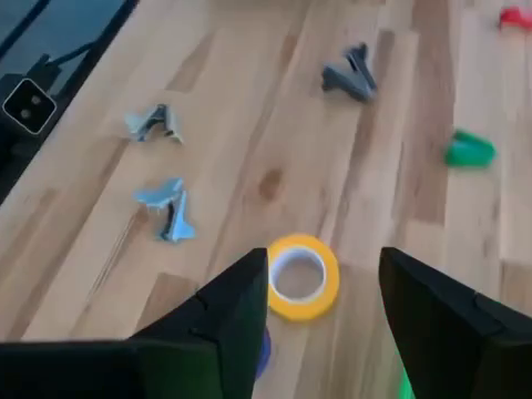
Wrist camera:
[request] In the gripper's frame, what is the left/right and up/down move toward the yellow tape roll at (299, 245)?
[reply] Left by 0.8 cm; down by 7.4 cm
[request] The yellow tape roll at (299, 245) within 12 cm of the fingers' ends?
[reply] No
